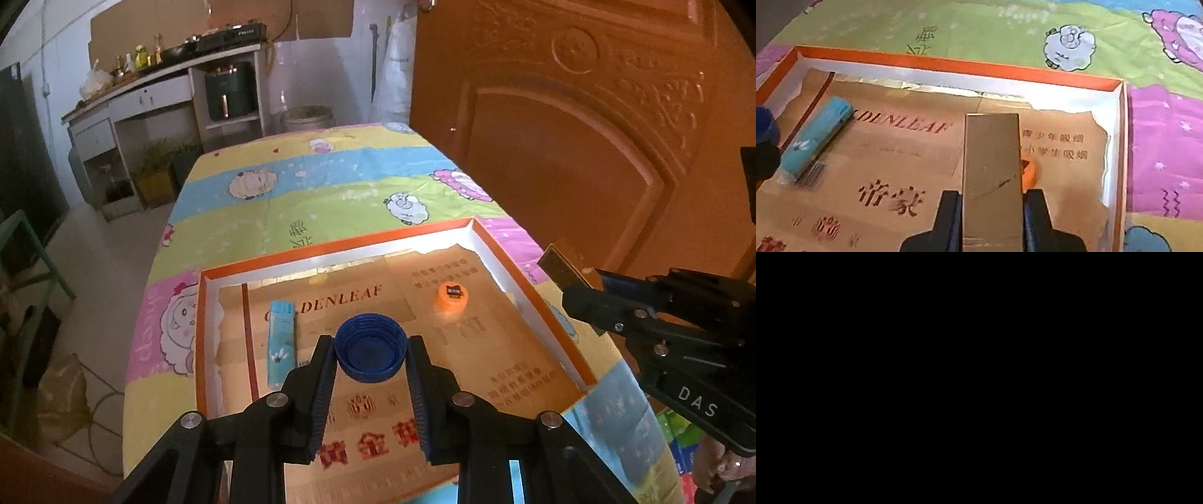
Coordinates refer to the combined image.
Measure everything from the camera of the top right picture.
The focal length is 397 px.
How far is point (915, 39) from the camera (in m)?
0.395
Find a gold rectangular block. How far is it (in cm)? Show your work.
Position in the image: (992, 198)
Endpoints: (961, 208), (1023, 208)
Size in pixels = 1023 − 961 = 62 px
Real size ≈ 1.8 cm
Distance = focal length × real size / size in pixels = 397 × 1.8 / 62 = 11.5 cm
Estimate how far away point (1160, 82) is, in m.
0.327
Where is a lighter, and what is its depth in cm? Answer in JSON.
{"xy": [818, 136], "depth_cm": 28.7}
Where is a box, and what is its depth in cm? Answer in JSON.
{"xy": [1117, 153], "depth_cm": 25.3}
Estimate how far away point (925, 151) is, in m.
0.286
